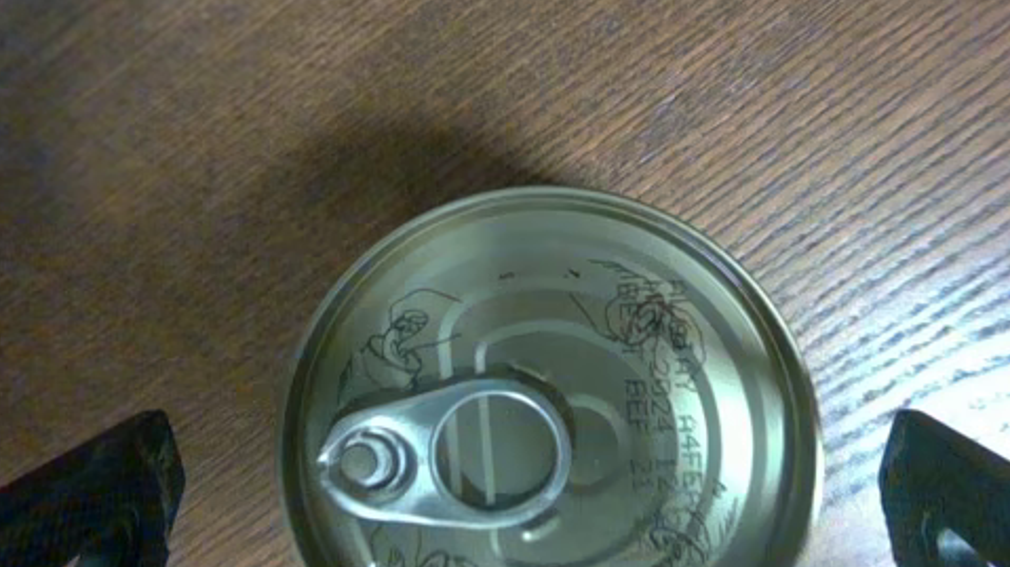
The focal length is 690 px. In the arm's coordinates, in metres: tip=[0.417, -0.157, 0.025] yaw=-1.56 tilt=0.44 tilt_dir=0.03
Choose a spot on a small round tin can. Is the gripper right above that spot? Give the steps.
Small round tin can: at (551, 407)
Where the gripper would land: (532, 442)
Gap right in the picture ≈ 0.002 m
Gap up in the picture ≈ 0.005 m
Picture right, in the arm's axes = (cos(yaw), sin(yaw)) = (cos(-1.56), sin(-1.56)) = (0.011, -1.000)
Picture up, in the arm's axes = (-sin(yaw), cos(yaw)) = (1.000, 0.011)
Move = gap right × picture right + gap up × picture up = 0.002 × (0.011, -1.000) + 0.005 × (1.000, 0.011) = (0.005, -0.002) m
Target = tip + move = (0.417, -0.157) + (0.005, -0.002) = (0.422, -0.159) m
Length of the move = √(0.005² + (-0.002)²) = 0.005 m
Lined up (within 0.02 m)? 0.005 < 0.02, so yes
